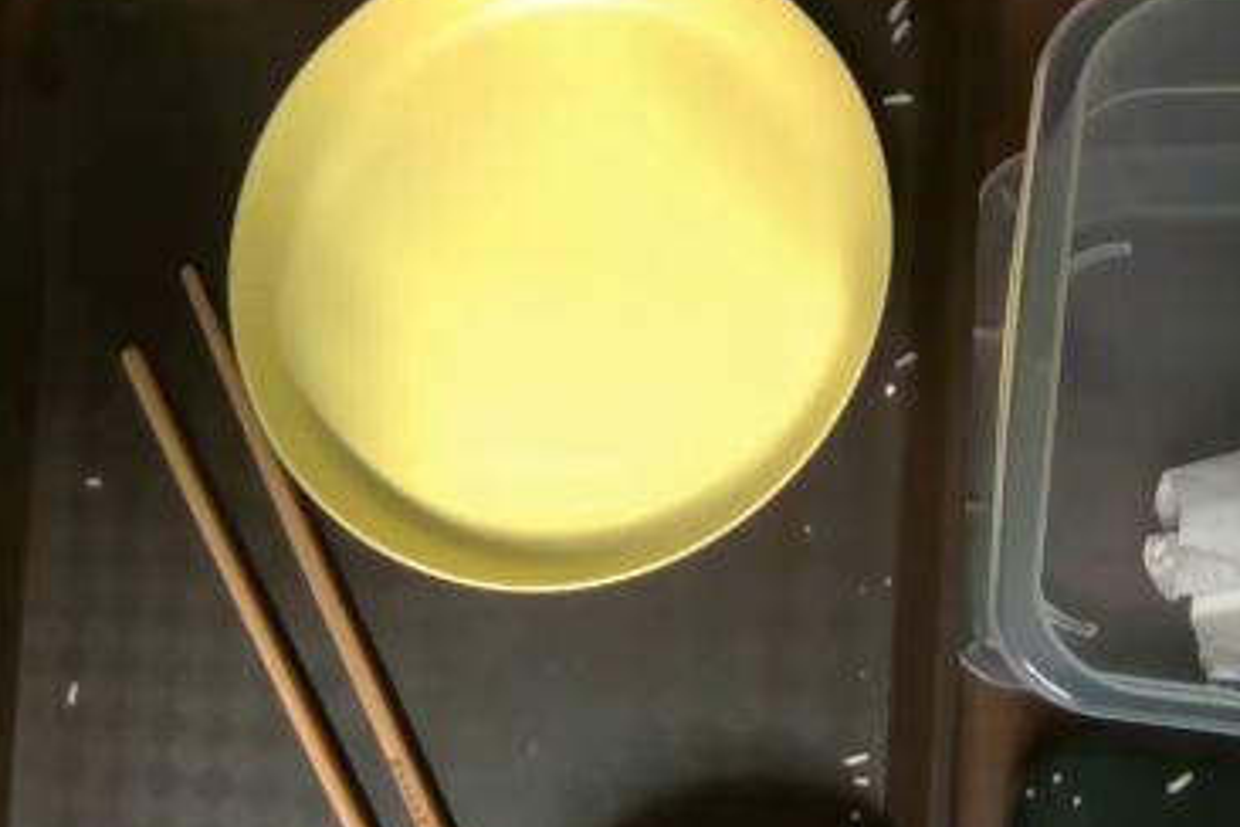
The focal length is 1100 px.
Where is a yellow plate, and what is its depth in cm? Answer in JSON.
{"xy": [560, 232], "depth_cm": 31.8}
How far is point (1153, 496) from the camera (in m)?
0.274
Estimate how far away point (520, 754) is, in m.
0.316
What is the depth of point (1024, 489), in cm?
20.3
